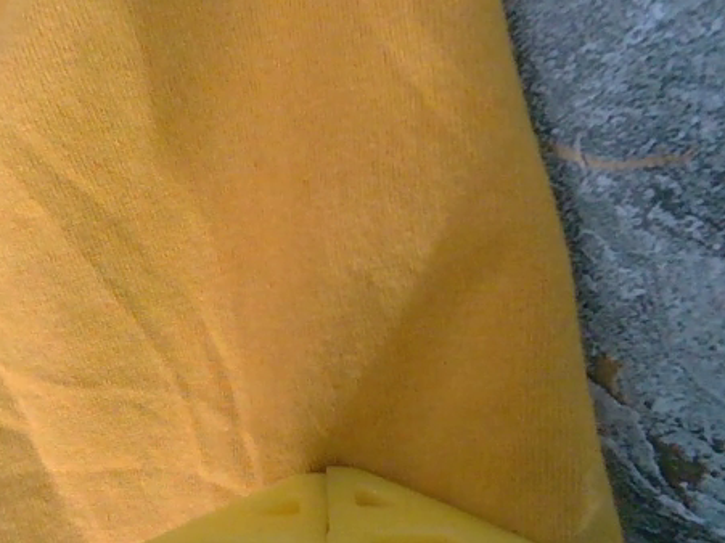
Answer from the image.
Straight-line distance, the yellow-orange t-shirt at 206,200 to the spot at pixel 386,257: 3.0cm.
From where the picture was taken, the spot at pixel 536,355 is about 7.5cm away.
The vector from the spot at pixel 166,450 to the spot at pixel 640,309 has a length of 7.6cm.
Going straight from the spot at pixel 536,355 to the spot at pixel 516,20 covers 3.9cm.
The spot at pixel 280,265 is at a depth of 8.8cm.
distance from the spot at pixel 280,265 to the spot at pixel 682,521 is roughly 5.8cm
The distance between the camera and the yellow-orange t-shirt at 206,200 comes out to 9.2cm.
